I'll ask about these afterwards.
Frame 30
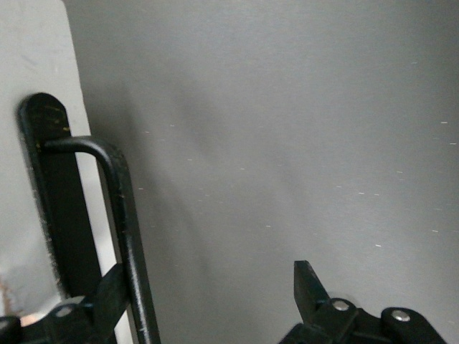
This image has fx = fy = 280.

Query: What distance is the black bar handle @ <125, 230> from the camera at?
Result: The black bar handle @ <125, 230> sits about 5.1in away.
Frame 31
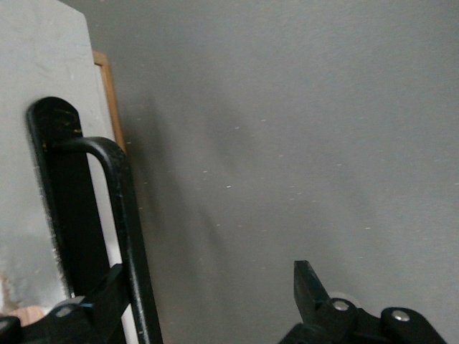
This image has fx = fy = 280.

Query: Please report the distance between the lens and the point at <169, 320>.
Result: About 13.1in.
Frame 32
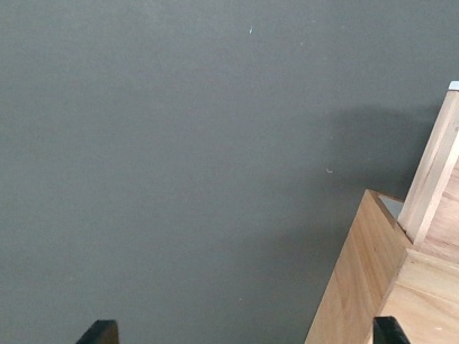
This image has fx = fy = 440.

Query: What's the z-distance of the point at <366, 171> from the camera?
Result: Its depth is about 22.2in.
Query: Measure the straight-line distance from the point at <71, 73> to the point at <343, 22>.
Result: That's roughly 13.7in.
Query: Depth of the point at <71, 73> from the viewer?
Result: That's 22.9in.
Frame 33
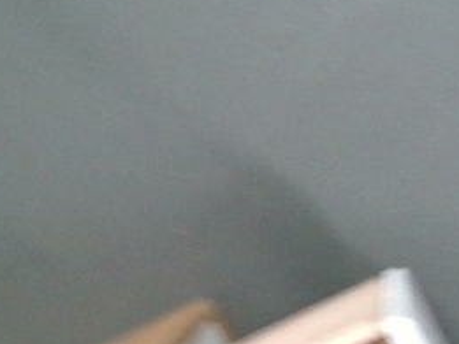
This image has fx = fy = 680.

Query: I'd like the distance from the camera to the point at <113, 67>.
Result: Close to 19.9in.
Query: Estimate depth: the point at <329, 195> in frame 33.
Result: Roughly 18.9in from the viewpoint.
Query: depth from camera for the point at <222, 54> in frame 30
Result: It's about 10.2in away.
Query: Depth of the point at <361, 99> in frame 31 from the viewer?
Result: Somewhere near 9.5in.
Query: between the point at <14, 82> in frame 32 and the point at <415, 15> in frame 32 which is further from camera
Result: The point at <14, 82> in frame 32 is more distant.
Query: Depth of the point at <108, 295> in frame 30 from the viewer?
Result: The point at <108, 295> in frame 30 sits about 4.8in away.
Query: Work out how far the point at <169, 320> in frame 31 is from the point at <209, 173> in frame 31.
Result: ~7.4in
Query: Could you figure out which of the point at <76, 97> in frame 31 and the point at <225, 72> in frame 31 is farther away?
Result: The point at <225, 72> in frame 31.
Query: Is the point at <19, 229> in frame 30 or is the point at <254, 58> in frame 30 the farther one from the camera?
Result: That's the point at <254, 58> in frame 30.
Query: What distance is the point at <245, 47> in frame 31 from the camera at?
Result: Depth: 10.1in.
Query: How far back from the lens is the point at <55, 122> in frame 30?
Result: Roughly 5.7in from the viewpoint.
